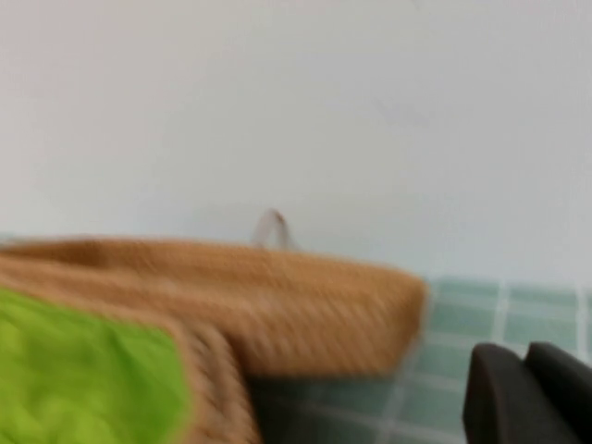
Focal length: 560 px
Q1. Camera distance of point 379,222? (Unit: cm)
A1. approx. 44.6cm

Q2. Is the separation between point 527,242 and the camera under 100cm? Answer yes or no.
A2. yes

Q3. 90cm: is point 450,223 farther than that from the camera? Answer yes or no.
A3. no

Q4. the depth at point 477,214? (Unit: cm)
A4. approx. 41.2cm

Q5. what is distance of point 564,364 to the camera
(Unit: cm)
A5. approx. 10.3cm

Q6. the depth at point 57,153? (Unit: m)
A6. approx. 0.529m

